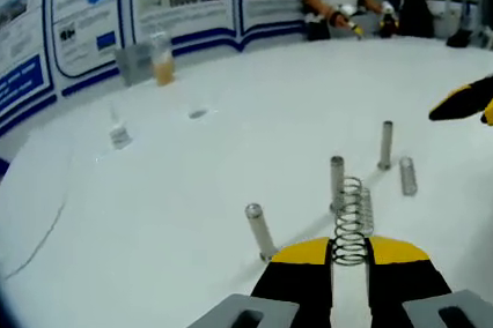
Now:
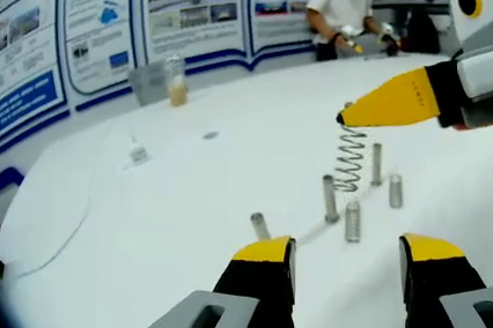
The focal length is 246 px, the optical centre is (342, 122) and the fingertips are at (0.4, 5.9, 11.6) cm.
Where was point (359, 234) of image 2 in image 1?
[372, 225]
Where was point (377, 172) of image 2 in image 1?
[387, 154]
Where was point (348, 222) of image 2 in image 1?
[359, 211]
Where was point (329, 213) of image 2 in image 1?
[335, 200]
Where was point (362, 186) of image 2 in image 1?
[370, 169]
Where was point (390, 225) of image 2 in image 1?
[403, 215]
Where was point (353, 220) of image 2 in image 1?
[364, 209]
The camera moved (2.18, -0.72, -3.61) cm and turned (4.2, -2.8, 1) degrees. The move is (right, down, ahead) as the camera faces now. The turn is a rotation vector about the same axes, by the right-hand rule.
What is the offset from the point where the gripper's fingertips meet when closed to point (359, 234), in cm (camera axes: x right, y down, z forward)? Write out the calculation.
In image 1: (372, 225)
Lens distortion: small
Corrected for the turn = (372, 225) rotated by (-4.2, 2.8, -1) degrees = (388, 247)
Parallax in x = 388 - 359 = 29 px
Pixels from centre = 388 - 342 = 46 px
Depth = (focal length * move right - pixels from centre * move ahead) / parallax = (246 * 2.18 - 46 * (-3.61)) / 29 = (536.28 - (-166.06)) / 29 = 702.34 / 29 = 24.2 cm
Right of the camera: about 1.7 cm
Down from the camera: about 12.0 cm
Offset = (right, down, depth) - fingertips = (1.7, 12.0, 24.2) - (0.4, 5.9, 11.6) = (1.3, 6.1, 12.6) cm
Between the fingers? no
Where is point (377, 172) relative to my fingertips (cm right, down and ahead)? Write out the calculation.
In image 1: (387, 154)
Lens distortion: small
Corrected for the turn = (387, 154) rotated by (-4.2, 2.8, -1) degrees = (401, 172)
Parallax in x = 401 - 377 = 24 px
Pixels from centre = 401 - 342 = 59 px
Depth = (focal length * move right - pixels from centre * move ahead) / parallax = (246 * 2.18 - 59 * (-3.61)) / 24 = (536.28 - (-212.99)) / 24 = 749.27 / 24 = 31.2 cm
Right of the camera: about 4.6 cm
Down from the camera: about 6.5 cm
Offset = (right, down, depth) - fingertips = (4.6, 6.5, 31.2) - (0.4, 5.9, 11.6) = (4.2, 0.6, 19.6) cm
Between the fingers? no
